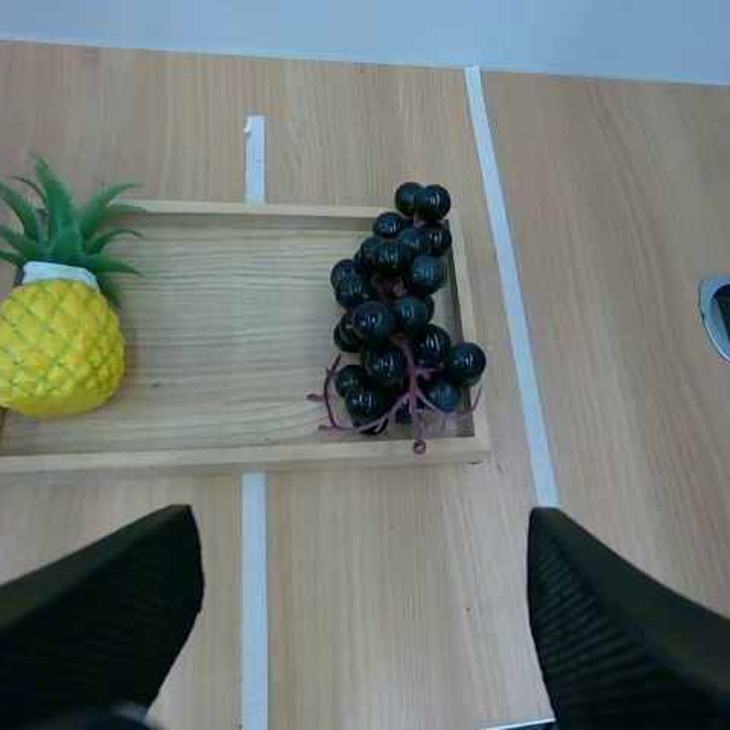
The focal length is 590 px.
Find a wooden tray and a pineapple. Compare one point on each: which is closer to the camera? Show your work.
Wooden tray: pixel (231, 315), depth ~ 34.7 cm
Pineapple: pixel (55, 342), depth ~ 26.6 cm
Comparison: 26.6 < 34.7
Answer: pineapple
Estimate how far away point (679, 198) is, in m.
0.449
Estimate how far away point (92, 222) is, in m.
0.306
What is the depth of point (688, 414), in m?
0.382
